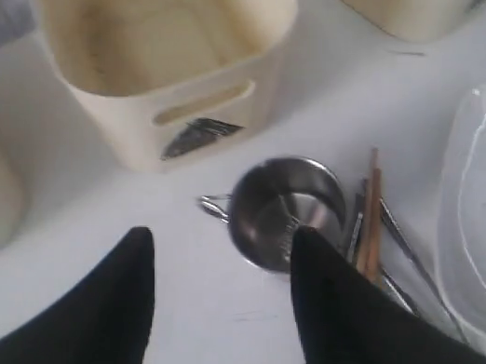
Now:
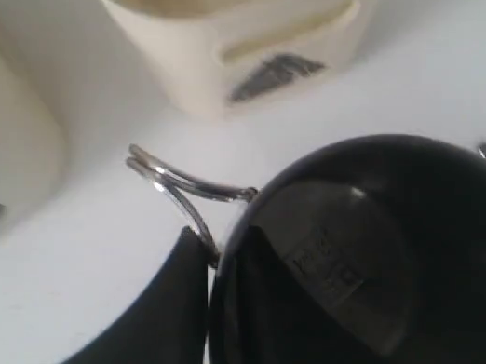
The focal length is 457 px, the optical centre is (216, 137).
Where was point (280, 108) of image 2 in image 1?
[209, 163]
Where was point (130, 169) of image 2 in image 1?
[79, 218]
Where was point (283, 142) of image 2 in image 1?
[211, 192]
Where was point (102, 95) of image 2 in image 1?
[56, 154]
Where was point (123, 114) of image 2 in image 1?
[74, 170]
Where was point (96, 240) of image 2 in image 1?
[45, 282]
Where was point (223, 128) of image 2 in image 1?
[161, 180]
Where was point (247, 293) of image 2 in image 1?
on the gripper
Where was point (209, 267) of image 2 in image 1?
on the gripper
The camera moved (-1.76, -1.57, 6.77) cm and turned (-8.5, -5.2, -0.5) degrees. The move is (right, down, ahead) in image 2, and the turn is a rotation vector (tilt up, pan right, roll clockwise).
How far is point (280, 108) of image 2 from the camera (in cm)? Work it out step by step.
Match in image 1: (209, 163)
Lens distortion: small
Corrected for the turn = (209, 163) rotated by (8.5, 5.2, 0.5) degrees = (251, 95)
Disparity in x = 251 - 280 = -29 px
Pixels from centre = 251 - 216 = 35 px
Depth = (focal length * move right - pixels from centre * move ahead) / disparity = (457 * (-1.76) - 35 * 6.77) / (-29) = (-804.32 - 236.95) / (-29) = -1041.27 / (-29) = 35.9 cm
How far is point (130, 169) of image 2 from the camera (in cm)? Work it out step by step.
Match in image 1: (79, 218)
Lens distortion: small
Corrected for the turn = (79, 218) rotated by (8.5, 5.2, 0.5) degrees = (124, 147)
Disparity in y = 147 - 169 = -22 px
Pixels from centre = 147 - 137 = 10 px
Depth = (focal length * move down - pixels from centre * move ahead) / disparity = (457 * (-1.57) - 10 * 6.77) / (-22) = (-717.49 - 67.7) / (-22) = -785.19 / (-22) = 35.7 cm
